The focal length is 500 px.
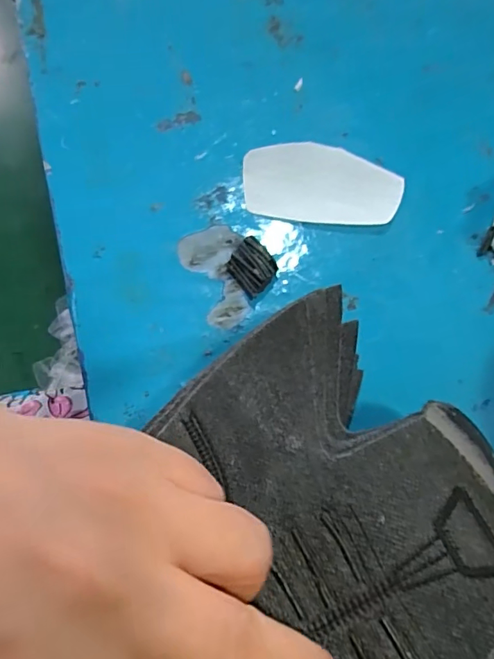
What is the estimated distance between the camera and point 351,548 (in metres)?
0.178

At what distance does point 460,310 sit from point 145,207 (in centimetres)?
18.8

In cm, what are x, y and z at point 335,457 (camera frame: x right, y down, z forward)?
(3.2, 4.7, 18.8)

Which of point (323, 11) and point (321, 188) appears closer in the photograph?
point (321, 188)

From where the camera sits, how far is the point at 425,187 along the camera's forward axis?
0.304 metres

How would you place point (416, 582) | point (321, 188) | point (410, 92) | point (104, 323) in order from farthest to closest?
1. point (410, 92)
2. point (321, 188)
3. point (104, 323)
4. point (416, 582)

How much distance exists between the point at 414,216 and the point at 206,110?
0.152 metres

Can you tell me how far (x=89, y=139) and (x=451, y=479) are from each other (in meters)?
0.281

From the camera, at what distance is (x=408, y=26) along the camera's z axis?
349 mm

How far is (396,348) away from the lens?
26.3 cm

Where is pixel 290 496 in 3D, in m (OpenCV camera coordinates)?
(0.015, 0.060, 0.183)

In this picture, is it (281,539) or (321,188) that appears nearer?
(281,539)

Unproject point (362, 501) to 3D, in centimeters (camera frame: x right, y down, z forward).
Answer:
(4.1, 6.1, 18.2)

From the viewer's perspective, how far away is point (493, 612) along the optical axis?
171mm

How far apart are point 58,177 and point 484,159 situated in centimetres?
26.5

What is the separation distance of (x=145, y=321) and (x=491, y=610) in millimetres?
192

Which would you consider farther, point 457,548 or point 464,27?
point 464,27

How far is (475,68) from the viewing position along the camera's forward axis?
1.093 ft

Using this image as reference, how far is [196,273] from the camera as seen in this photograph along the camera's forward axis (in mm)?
278

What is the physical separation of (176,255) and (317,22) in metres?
0.217

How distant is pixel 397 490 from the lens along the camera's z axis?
18.2 centimetres

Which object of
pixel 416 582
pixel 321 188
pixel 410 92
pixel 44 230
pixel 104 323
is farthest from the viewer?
pixel 44 230

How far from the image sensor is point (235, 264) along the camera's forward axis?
27.2cm
